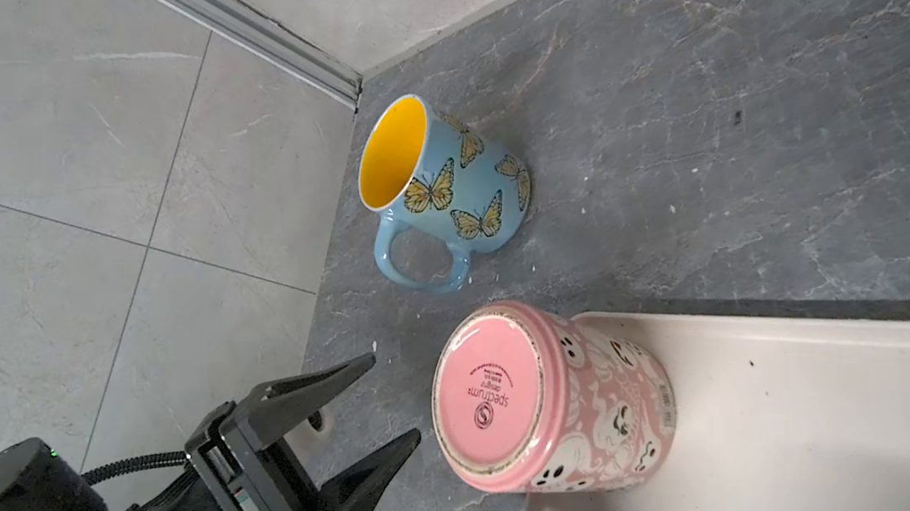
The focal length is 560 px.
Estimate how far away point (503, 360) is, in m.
0.275
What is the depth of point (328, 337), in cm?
64.3
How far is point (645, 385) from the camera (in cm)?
30.5
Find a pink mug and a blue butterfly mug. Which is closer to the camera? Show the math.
Pink mug: pixel (546, 398), depth ≈ 24.8 cm
Blue butterfly mug: pixel (442, 193), depth ≈ 40.3 cm
Comparison: 24.8 < 40.3
Answer: pink mug
